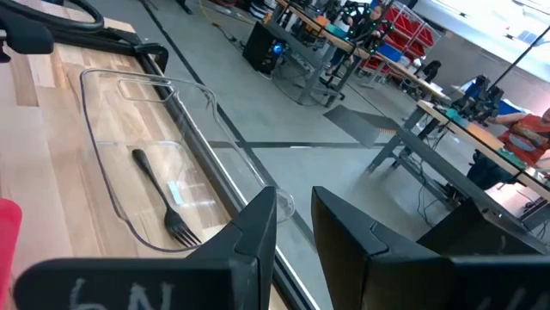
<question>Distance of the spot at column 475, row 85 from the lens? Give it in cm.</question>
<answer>254.1 cm</answer>
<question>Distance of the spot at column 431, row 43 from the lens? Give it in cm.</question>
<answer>511.0 cm</answer>
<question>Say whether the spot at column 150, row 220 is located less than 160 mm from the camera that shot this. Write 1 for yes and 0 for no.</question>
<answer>0</answer>
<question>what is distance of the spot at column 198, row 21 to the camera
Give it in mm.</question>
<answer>4018 mm</answer>
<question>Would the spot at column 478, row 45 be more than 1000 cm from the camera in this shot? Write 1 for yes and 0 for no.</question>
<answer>0</answer>
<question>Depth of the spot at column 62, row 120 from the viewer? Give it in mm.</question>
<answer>381 mm</answer>
